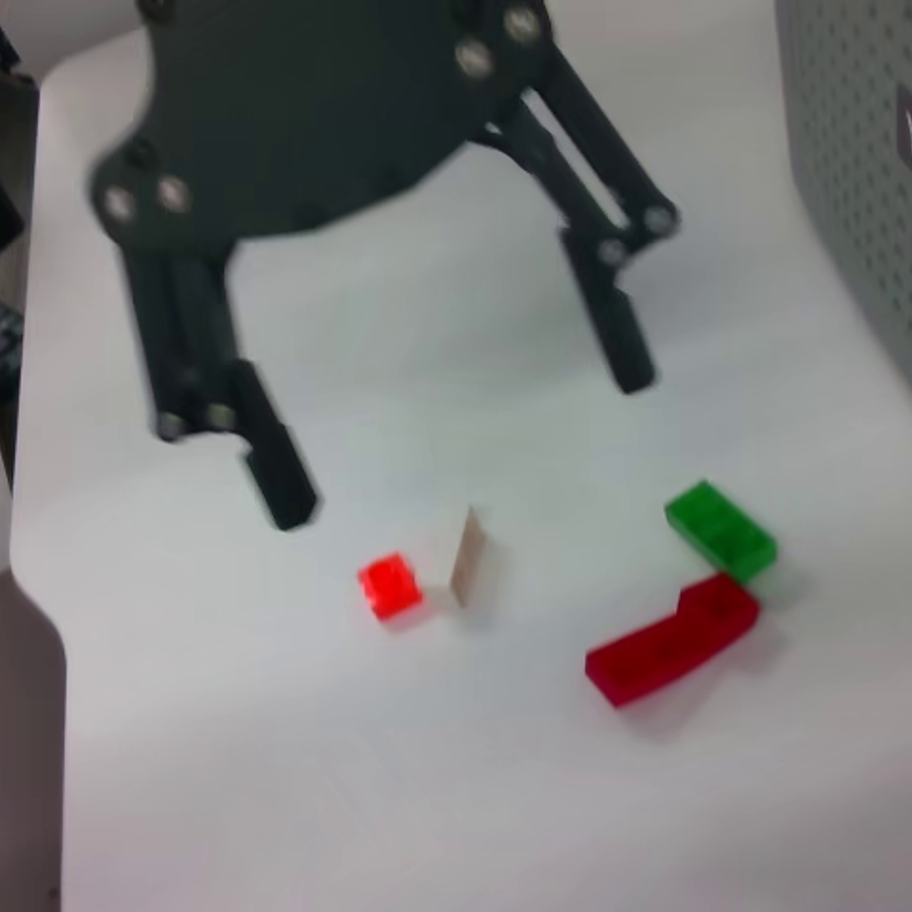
<question>Which horizontal direction does the small red block located at (388, 580) take toward the green block located at (717, 531) in this image, right or left?
[A] left
[B] right</question>
<answer>B</answer>
<question>Does the small red block located at (388, 580) stay within the width that fits between gripper fingers opened to 40 millimeters?
[A] No
[B] Yes</question>
<answer>B</answer>
<question>Is the green block located at (717, 531) too wide for a parallel gripper with a 41 millimeters stroke?
[A] Yes
[B] No</question>
<answer>B</answer>
